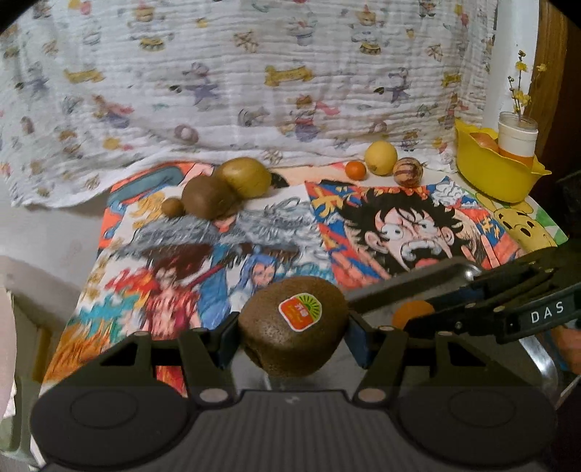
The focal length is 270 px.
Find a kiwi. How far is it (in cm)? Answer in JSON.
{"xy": [291, 345], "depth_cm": 11.8}
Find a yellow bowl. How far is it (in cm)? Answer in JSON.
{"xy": [505, 179], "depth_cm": 34.7}
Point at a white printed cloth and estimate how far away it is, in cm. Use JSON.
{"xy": [109, 89], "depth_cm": 27.1}
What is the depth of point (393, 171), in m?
0.411
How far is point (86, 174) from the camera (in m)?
0.342
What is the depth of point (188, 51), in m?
0.268
